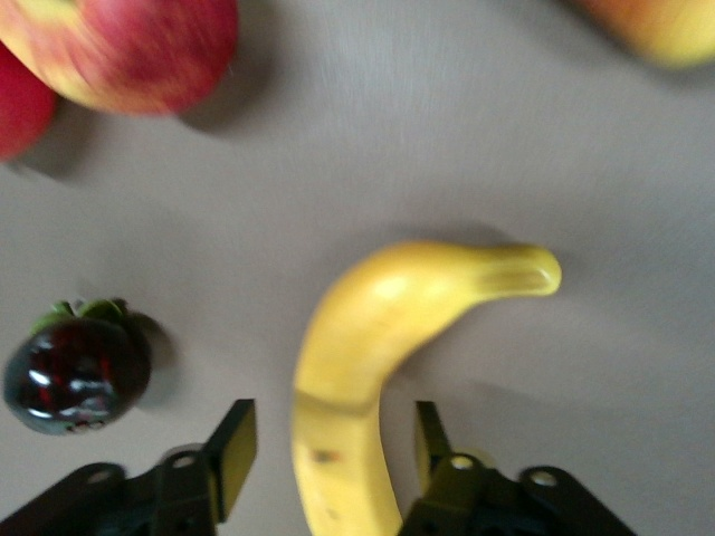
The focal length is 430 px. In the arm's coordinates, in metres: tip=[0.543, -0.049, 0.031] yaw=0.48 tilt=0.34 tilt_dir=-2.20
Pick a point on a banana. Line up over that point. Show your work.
Banana: at (380, 323)
Going straight down, the gripper lands at: (333, 436)
Error right in the picture: about 0.019 m
Error up in the picture: about 0.048 m
Picture right, in the arm's axes = (cos(yaw), sin(yaw)) = (cos(0.48), sin(0.48)) = (0.887, 0.462)
Picture up, in the arm's axes = (-sin(yaw), cos(yaw)) = (-0.462, 0.887)
Move = error right * picture right + error up * picture up = 0.019 * (0.887, 0.462) + 0.048 * (-0.462, 0.887) = (-0.005, 0.051) m
Goal = tip + move = (0.543, -0.049) + (-0.005, 0.051) = (0.538, 0.002) m
Distance to move = sqrt((-0.005)^2 + 0.051^2) = 0.051 m
Already lined up (within 0.02 m)? 0.051 >= 0.02, so no
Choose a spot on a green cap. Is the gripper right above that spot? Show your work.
Green cap: at (103, 310)
Going straight down, the gripper lands at: (333, 436)
Error right in the picture: about -0.139 m
Error up in the picture: about 0.030 m
Picture right, in the arm's axes = (cos(yaw), sin(yaw)) = (cos(0.48), sin(0.48)) = (0.887, 0.462)
Picture up, in the arm's axes = (-sin(yaw), cos(yaw)) = (-0.462, 0.887)
Move = error right * picture right + error up * picture up = -0.139 * (0.887, 0.462) + 0.030 * (-0.462, 0.887) = (-0.137, -0.038) m
Goal = tip + move = (0.543, -0.049) + (-0.137, -0.038) = (0.406, -0.087) m
Distance to move = sqrt((-0.137)^2 + (-0.038)^2) = 0.142 m
Lined up (within 0.02 m)? 0.142 >= 0.02, so no
